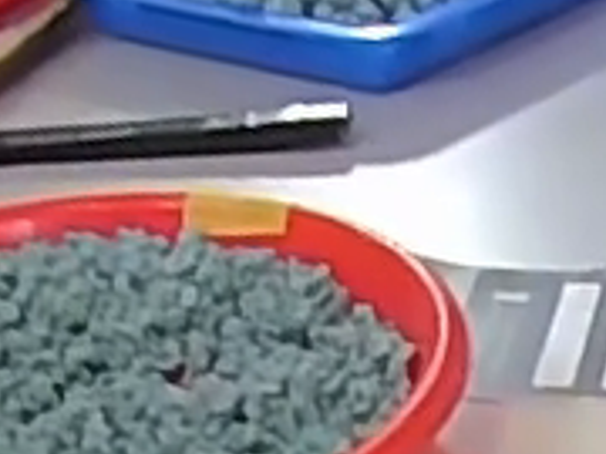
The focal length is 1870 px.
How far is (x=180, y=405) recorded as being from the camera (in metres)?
0.399

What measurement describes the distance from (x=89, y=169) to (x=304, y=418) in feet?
0.701

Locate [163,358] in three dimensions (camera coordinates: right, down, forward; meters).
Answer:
(-0.033, 0.031, 0.446)

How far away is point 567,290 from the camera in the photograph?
47.4 cm

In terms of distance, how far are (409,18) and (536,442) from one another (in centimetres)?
25.2

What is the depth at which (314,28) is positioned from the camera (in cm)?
62.5

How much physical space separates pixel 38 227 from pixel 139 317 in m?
0.041

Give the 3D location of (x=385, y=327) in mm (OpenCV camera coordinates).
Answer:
(19, 23, 427)

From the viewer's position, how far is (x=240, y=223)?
0.475 metres

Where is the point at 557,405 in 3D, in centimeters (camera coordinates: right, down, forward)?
(5.8, 4.1, 42.1)

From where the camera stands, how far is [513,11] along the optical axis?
64.4 cm

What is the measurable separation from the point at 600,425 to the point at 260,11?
275 mm

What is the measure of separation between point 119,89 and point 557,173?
0.191m

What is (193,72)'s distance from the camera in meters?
0.671

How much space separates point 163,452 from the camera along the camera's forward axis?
0.389m

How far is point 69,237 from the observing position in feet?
1.566

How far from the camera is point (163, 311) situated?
0.455 metres
